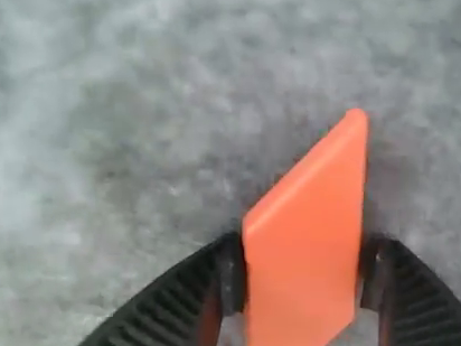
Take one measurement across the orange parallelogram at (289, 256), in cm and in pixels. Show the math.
Actual size ≈ 2.6 cm
Endpoints: (244, 253), (358, 261)
Size in the image = √((358 − 244)² + (261 − 253)²) = 114 px
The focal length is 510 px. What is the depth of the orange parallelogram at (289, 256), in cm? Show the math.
Depth = focal length × actual size ÷ size in the image = 510 × 2.6 ÷ 114 = 11.6 cm
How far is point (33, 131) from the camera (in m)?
0.11
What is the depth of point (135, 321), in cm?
9.4
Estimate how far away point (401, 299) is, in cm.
10.1
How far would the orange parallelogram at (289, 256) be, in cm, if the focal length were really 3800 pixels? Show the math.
Depth = focal length × actual size ÷ size in the image = 3800 × 2.6 ÷ 114 = 86.7 cm
